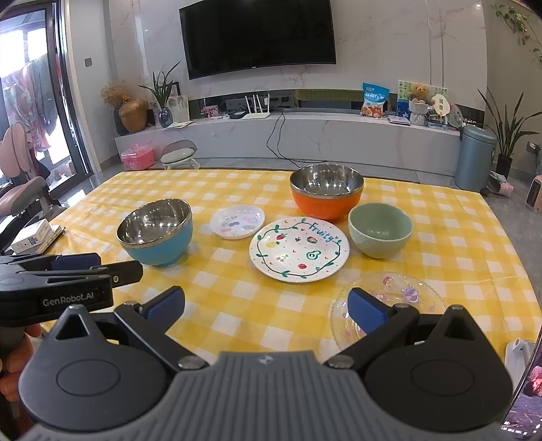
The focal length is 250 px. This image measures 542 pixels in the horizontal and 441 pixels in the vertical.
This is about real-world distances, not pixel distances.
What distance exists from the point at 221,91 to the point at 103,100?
1425 mm

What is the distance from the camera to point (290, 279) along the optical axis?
31.5 cm

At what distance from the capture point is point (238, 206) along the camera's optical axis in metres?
0.470

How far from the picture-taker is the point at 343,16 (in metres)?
1.209

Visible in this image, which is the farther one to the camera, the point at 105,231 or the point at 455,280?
the point at 105,231

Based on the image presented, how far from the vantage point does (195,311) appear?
0.982 feet

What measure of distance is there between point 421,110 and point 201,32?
1712 mm

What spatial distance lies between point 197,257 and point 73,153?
2.760 m

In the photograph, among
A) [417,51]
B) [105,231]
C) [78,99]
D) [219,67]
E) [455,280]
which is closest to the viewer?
[455,280]

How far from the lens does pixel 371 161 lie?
156.3 cm

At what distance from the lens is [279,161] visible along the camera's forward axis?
1.749 m

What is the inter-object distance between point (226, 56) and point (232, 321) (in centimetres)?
192.5

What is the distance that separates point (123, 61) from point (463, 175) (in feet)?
10.402

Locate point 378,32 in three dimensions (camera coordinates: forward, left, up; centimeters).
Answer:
(120.1, -74.7, 131.7)

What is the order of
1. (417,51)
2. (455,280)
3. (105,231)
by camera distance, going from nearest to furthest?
1. (455,280)
2. (105,231)
3. (417,51)

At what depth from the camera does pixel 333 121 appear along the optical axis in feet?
4.926

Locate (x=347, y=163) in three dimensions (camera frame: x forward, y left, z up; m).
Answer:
(1.631, -0.547, 0.445)

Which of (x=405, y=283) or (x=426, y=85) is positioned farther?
(x=426, y=85)

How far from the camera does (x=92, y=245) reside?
1.455 ft

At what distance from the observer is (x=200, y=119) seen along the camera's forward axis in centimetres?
198.8

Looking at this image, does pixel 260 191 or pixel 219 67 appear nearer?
pixel 260 191

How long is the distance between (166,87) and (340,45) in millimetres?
1490

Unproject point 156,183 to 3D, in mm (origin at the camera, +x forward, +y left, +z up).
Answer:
(663, 312, 128)
